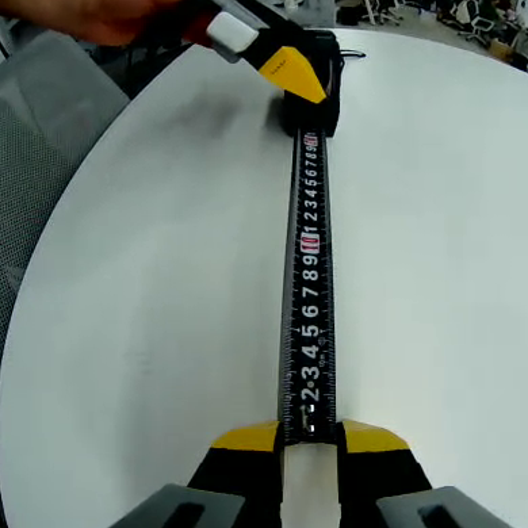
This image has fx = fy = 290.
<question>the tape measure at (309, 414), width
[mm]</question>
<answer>23mm</answer>
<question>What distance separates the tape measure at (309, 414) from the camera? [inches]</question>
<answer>4.4in</answer>
